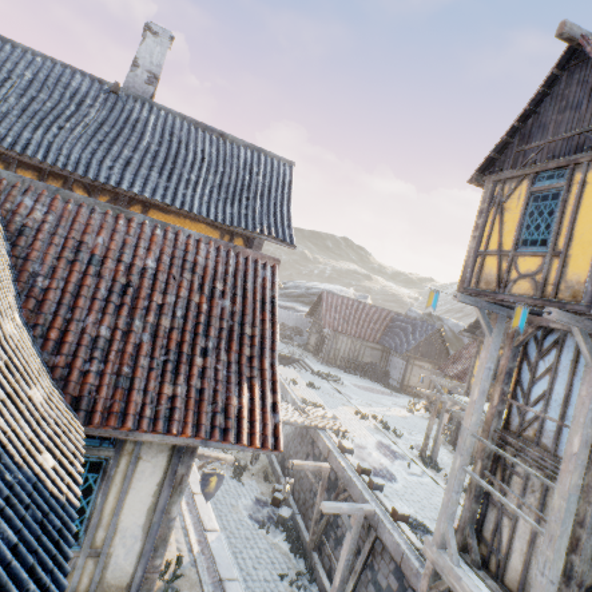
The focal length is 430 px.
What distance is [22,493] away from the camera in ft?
11.3

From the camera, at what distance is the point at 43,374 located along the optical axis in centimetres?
566

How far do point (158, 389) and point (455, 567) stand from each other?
7.97 m

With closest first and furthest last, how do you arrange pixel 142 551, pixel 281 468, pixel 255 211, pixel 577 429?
1. pixel 142 551
2. pixel 577 429
3. pixel 255 211
4. pixel 281 468

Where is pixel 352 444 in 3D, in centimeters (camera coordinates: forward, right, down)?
(1946, 243, 629)

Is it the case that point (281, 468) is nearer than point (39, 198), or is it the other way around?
point (39, 198)

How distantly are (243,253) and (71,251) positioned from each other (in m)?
3.24

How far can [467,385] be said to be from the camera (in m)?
24.1

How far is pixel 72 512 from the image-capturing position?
4157 mm

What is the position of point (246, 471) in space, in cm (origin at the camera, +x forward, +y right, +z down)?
(2161, -237, 819)

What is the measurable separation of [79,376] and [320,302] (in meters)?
35.5

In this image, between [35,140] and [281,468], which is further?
[281,468]

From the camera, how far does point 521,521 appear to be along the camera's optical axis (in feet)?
32.5

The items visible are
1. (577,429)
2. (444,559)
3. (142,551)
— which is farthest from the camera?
(444,559)

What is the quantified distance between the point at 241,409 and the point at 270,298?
242 cm

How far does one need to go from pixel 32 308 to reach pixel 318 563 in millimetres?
13717

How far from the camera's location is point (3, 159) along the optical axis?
31.8 feet

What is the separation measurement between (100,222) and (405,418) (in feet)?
77.3

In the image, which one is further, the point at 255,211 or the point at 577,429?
the point at 255,211

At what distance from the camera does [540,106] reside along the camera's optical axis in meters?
9.58

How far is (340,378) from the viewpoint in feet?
107

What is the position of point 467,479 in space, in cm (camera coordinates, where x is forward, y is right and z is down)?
(1964, 743, 780)

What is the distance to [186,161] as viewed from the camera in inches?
480
